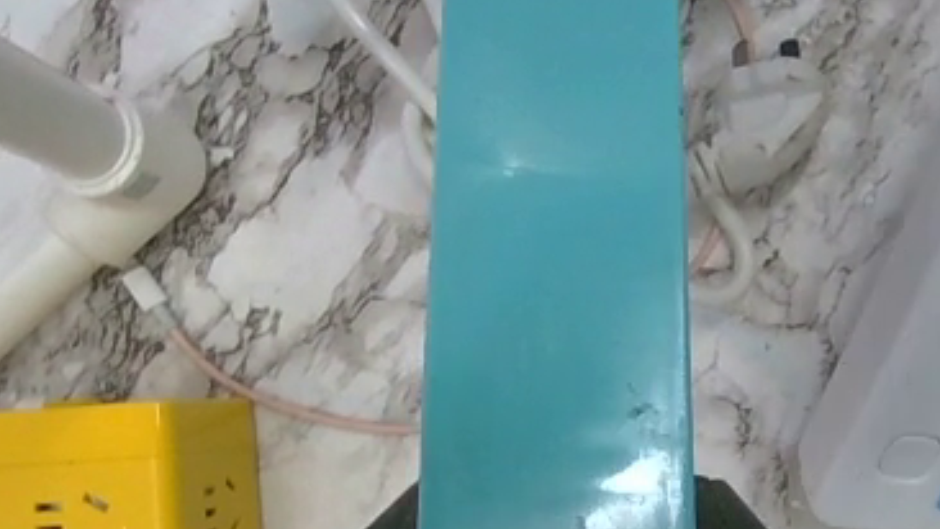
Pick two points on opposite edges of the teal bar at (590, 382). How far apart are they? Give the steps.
True size: about 3.0 cm
Opposite edges: (425, 382), (689, 382)
Apparent size = 689 - 425 = 264 px
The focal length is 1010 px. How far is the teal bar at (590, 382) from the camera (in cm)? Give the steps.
Distance = focal length * true size / apparent size = 1010 * 3.0 / 264 = 11.5 cm
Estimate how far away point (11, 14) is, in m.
0.344
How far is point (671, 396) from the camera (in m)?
0.114
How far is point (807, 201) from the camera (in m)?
0.325
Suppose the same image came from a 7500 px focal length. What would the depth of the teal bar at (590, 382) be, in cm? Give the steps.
Distance = focal length * true size / apparent size = 7500 * 3.0 / 264 = 85.2 cm
